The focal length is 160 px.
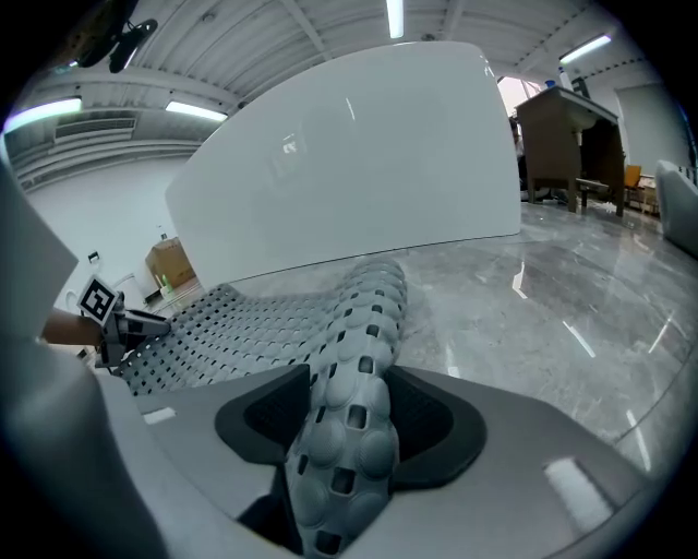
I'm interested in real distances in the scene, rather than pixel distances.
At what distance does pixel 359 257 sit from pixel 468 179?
1.130 feet

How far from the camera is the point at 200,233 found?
54.5 centimetres

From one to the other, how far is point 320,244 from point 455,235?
36.6 centimetres

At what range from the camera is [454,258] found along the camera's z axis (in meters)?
0.310

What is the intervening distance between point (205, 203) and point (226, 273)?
0.296 m

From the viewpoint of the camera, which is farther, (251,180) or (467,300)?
(251,180)

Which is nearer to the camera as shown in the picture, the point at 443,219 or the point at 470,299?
the point at 470,299

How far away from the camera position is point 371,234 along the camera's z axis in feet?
1.377

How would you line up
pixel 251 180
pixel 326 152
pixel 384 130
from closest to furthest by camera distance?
pixel 384 130 < pixel 326 152 < pixel 251 180

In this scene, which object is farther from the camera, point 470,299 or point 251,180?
point 251,180

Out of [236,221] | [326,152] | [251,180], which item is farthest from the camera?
[236,221]

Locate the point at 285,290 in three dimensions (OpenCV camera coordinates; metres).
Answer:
(-0.153, 0.022, 0.381)

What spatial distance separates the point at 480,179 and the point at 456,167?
0.068 metres

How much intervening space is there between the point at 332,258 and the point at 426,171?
333 mm

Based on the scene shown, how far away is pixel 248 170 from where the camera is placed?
0.395 m

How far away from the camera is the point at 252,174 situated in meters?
0.398

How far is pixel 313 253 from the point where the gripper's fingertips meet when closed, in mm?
411

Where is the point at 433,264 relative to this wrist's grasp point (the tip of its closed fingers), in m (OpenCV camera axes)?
(0.176, -0.087, 0.203)

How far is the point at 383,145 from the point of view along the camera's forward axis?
0.315m

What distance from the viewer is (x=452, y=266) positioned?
0.933 feet

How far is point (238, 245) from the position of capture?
1.729 feet

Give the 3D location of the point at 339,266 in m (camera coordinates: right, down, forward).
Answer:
(-0.025, -0.039, 0.428)

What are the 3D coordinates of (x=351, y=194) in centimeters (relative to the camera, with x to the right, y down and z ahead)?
(0.6, -21.6, 38.3)

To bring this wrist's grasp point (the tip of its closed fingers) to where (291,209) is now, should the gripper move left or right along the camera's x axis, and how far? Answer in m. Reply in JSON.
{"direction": "left", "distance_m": 0.155}

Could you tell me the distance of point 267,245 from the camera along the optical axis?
0.500 metres

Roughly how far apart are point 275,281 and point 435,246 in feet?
1.490
